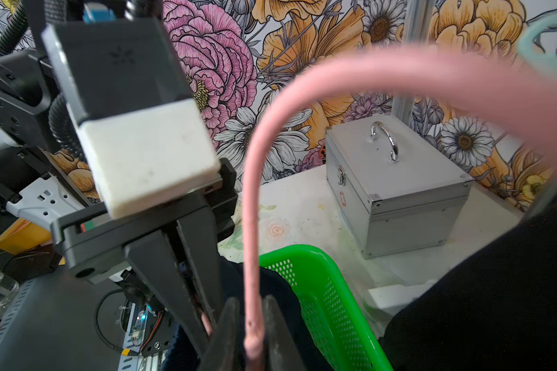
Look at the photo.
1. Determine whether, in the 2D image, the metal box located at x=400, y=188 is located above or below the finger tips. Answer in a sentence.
The metal box located at x=400, y=188 appears above the finger tips in the 2D image.
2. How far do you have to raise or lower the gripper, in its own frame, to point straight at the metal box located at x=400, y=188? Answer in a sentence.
Shift 9.2 centimeters down.
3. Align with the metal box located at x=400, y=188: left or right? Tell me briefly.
Right, that's it.
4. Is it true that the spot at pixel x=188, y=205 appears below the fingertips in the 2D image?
No.
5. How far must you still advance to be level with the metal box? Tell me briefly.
The metal box: 26.7 centimeters.
